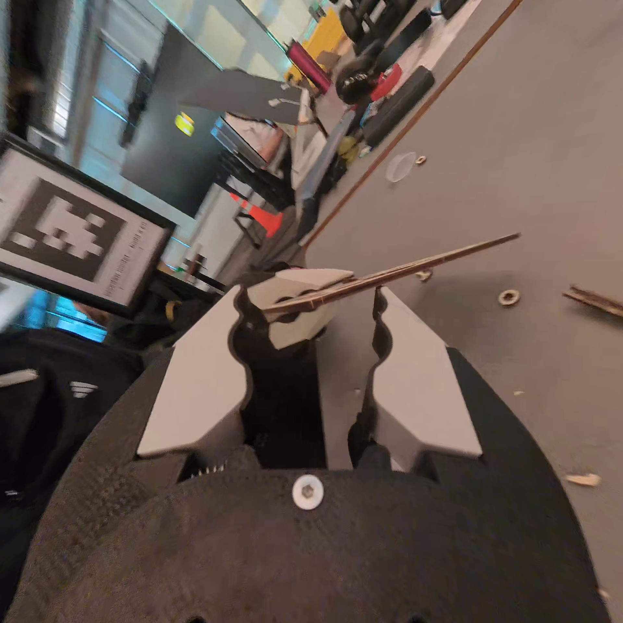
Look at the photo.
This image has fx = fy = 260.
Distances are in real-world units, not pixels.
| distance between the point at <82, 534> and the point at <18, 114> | 538 cm |
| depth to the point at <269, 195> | 212 cm |
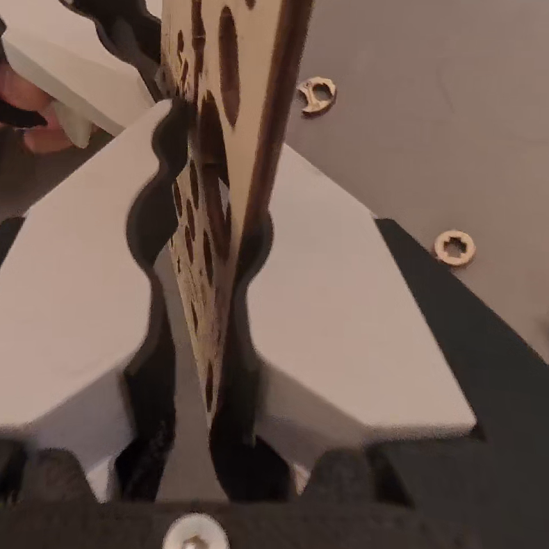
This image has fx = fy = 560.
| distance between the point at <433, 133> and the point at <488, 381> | 16 cm |
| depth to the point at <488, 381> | 8 cm |
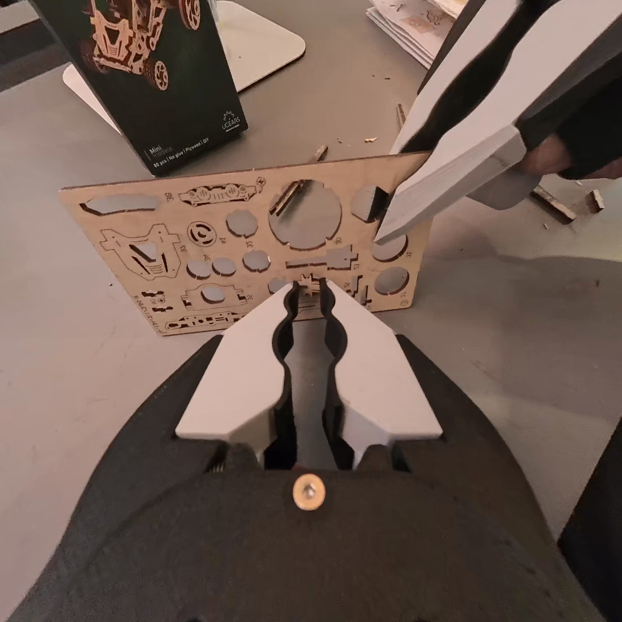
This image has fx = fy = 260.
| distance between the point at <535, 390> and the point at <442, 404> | 13 cm |
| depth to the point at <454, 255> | 19 cm |
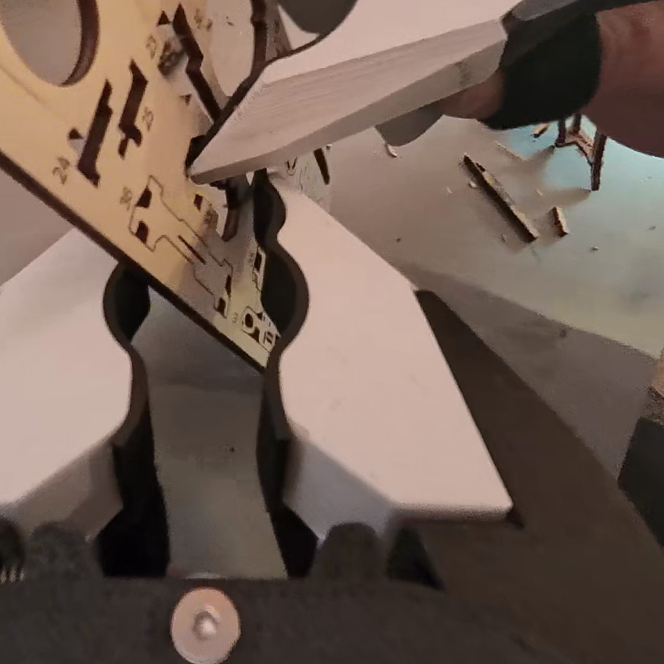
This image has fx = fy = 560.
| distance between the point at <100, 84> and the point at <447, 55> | 6 cm |
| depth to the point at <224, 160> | 11 cm |
